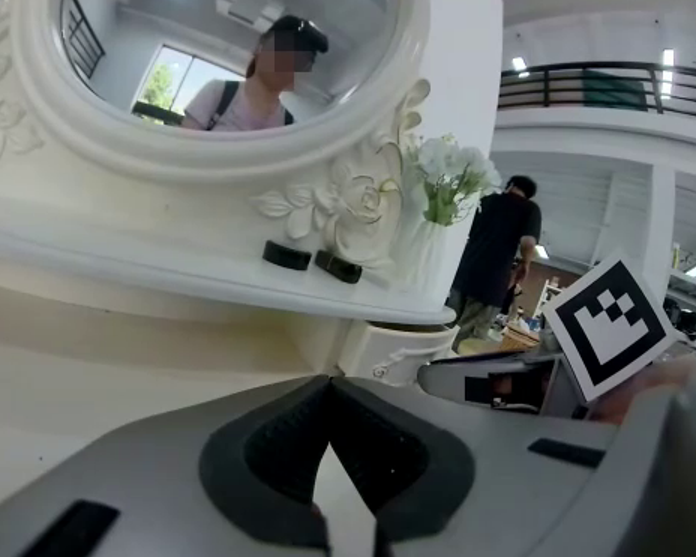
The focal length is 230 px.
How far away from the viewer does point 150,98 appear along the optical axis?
13.1 cm

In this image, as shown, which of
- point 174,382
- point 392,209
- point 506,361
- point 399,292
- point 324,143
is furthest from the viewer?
point 392,209

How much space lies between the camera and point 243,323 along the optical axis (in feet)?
0.801

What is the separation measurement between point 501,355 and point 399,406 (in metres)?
0.144

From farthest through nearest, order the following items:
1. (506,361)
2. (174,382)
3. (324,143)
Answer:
1. (324,143)
2. (506,361)
3. (174,382)

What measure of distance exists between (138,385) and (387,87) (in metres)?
0.406

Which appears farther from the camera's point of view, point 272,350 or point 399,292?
point 399,292

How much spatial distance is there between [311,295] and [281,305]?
25 mm

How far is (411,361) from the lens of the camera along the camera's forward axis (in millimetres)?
216

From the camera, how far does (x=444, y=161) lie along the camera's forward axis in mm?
297

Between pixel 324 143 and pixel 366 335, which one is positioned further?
pixel 324 143

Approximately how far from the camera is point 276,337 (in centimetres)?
25.4

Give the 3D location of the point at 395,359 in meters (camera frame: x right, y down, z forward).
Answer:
(0.045, 0.076, 0.207)

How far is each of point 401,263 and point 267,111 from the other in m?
0.302

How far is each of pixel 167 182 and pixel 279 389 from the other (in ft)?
0.659

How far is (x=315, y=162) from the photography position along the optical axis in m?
0.232

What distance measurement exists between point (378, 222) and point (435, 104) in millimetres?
292

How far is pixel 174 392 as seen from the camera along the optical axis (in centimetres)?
12.4

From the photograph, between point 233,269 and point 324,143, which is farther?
point 324,143

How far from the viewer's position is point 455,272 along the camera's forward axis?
0.596 m

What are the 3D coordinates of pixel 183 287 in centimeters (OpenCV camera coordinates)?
(-8.9, 0.6, 10.6)

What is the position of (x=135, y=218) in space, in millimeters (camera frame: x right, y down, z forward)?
(-195, -54, 153)

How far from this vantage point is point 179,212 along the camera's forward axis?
17.6 centimetres
